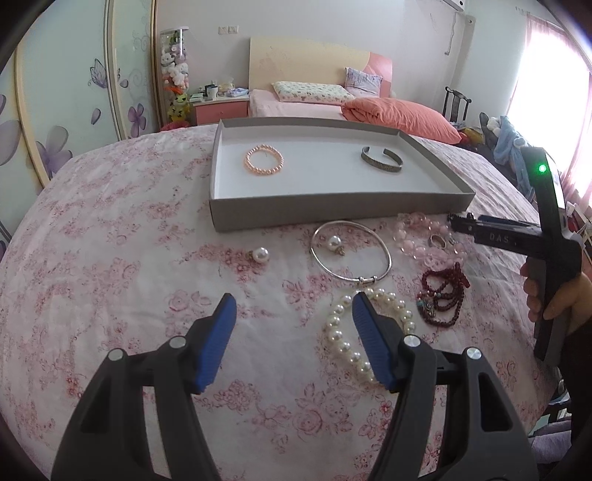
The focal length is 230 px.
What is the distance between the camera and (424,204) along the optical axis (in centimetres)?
22.0

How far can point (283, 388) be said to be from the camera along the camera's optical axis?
11.2cm

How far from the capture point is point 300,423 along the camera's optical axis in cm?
9.8

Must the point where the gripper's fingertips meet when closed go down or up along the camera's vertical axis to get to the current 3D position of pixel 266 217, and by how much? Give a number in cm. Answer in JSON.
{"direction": "up", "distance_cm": 5.4}

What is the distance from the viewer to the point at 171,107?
4.988 feet

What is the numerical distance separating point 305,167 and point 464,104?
117.49 inches

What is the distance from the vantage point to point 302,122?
1.067 feet

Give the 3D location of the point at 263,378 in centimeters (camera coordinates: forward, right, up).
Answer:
(11.5, -1.8, -8.0)

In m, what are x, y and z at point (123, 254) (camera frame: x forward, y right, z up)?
(0.159, -0.152, -0.011)

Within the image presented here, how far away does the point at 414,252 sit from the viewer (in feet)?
0.623

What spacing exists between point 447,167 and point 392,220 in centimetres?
17.0

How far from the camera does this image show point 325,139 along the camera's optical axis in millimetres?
339

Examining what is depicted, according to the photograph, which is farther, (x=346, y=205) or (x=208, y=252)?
(x=346, y=205)

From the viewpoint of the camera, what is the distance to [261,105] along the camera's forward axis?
4.628 feet

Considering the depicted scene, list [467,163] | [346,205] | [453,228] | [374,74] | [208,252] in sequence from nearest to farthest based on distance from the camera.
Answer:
[208,252] → [346,205] → [453,228] → [467,163] → [374,74]

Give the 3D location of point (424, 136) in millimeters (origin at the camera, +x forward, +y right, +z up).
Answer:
(1093, 772, 625)

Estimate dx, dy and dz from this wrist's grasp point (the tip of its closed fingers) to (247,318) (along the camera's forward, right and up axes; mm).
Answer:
(10, -31, -15)

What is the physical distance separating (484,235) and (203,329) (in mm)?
233

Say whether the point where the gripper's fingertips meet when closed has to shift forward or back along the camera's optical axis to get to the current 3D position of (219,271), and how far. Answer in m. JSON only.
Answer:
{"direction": "forward", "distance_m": 0.031}

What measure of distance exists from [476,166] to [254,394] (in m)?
0.656

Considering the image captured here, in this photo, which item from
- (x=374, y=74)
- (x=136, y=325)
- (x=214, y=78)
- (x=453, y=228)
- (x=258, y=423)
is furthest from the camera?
(x=374, y=74)

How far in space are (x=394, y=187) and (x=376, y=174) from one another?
0.032 metres

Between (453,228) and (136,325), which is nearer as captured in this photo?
(136,325)

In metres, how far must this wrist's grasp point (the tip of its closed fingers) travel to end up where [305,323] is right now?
0.023

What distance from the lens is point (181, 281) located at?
151mm

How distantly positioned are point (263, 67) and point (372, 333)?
2.205m
